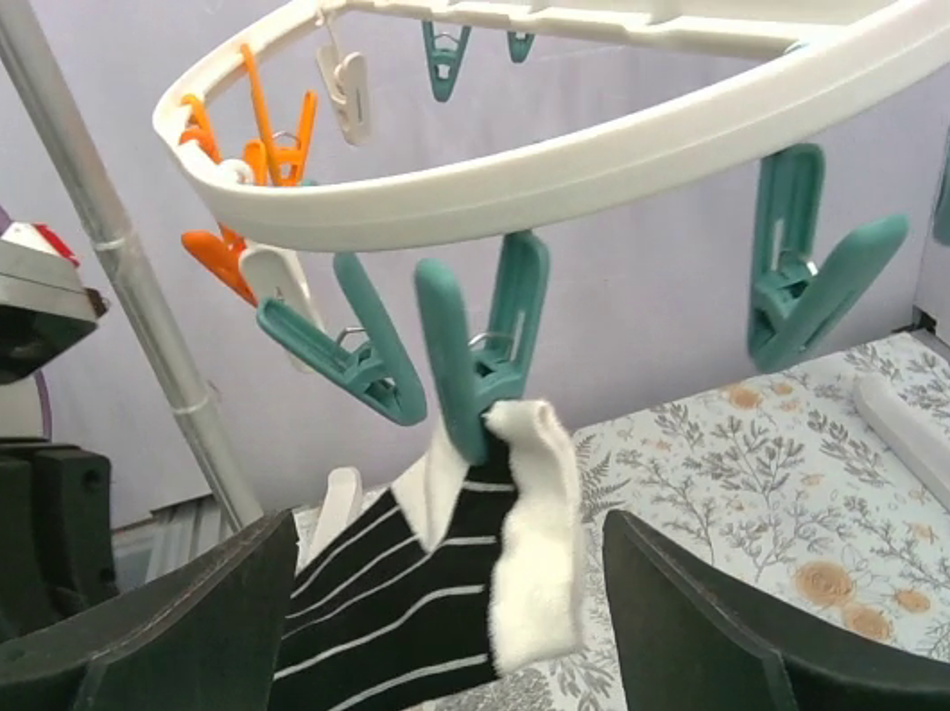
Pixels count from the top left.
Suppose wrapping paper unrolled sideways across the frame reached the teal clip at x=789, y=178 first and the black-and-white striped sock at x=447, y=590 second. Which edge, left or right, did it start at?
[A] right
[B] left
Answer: [A]
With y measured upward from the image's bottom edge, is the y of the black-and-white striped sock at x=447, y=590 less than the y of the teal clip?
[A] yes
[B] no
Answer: [A]
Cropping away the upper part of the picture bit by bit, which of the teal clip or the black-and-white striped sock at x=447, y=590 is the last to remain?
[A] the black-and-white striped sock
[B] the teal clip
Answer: [A]
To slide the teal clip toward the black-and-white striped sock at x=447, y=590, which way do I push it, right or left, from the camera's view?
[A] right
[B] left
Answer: [B]
